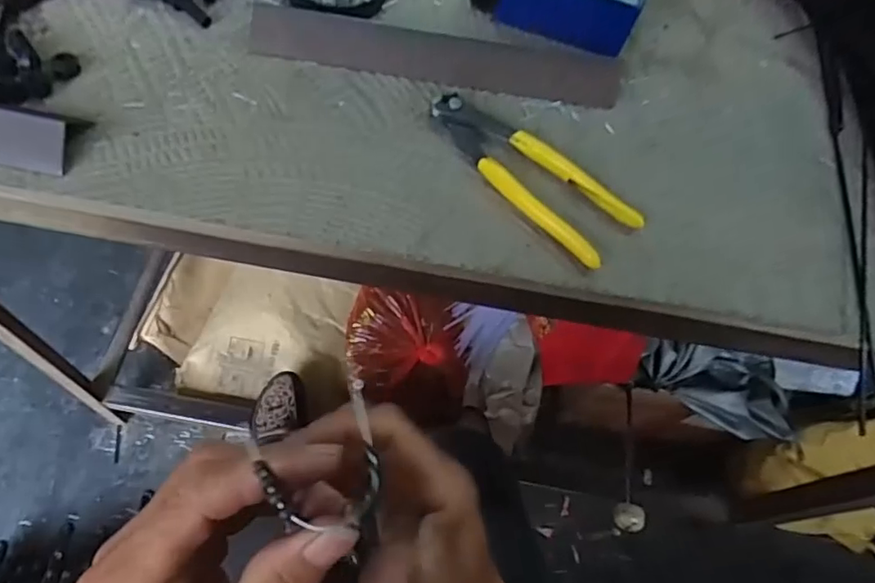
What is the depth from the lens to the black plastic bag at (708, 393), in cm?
89.5
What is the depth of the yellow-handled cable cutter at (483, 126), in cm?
38.8
